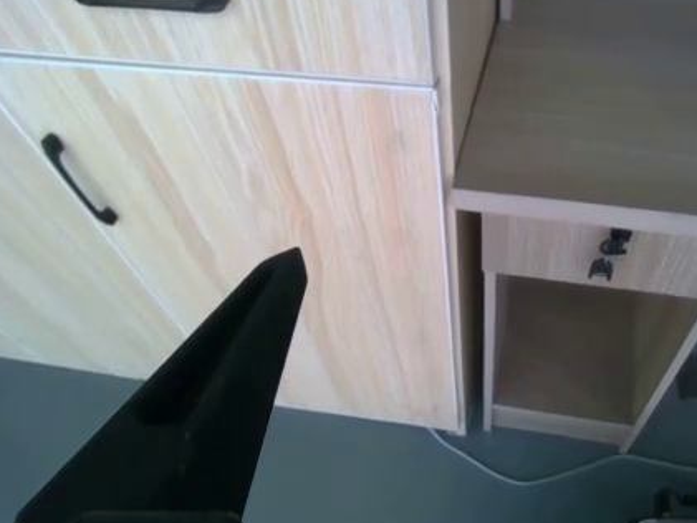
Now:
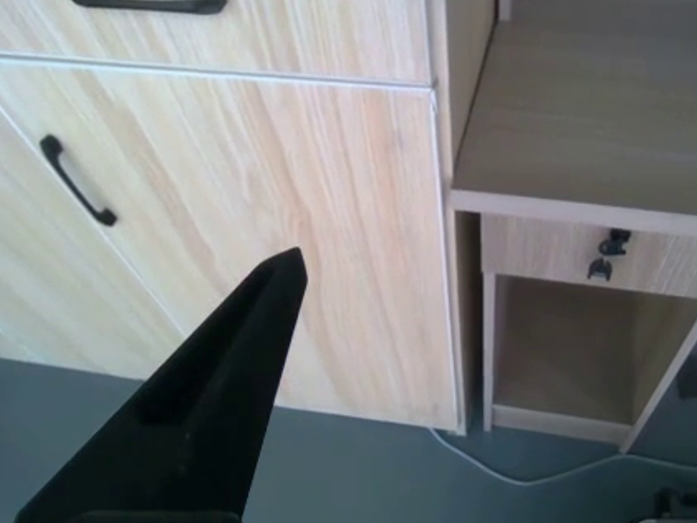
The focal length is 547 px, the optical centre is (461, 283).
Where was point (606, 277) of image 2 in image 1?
[607, 277]
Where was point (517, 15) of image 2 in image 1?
[518, 15]
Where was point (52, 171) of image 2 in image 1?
[53, 169]
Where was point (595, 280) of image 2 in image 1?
[596, 280]
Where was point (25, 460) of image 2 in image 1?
[25, 460]
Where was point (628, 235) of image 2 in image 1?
[629, 235]
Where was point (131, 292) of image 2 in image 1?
[132, 291]
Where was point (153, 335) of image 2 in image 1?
[154, 334]
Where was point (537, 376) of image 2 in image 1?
[537, 376]
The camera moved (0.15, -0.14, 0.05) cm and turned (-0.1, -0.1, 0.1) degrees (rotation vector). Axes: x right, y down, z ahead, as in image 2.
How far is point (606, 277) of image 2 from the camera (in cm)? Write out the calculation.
In image 1: (607, 277)
Lens distortion: small
Without the rotation = (607, 277) rotated by (0.1, 0.1, -0.1) degrees = (608, 276)
Shift in x = 608 - 606 = 2 px, too small to triangulate
Depth: about 59.1 cm
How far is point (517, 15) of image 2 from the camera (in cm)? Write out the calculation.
In image 1: (518, 15)
Lens distortion: small
Without the rotation = (518, 15) rotated by (0.1, 0.1, -0.1) degrees = (519, 14)
Shift in x = 519 - 517 = 2 px, too small to triangulate
Depth: about 74.0 cm
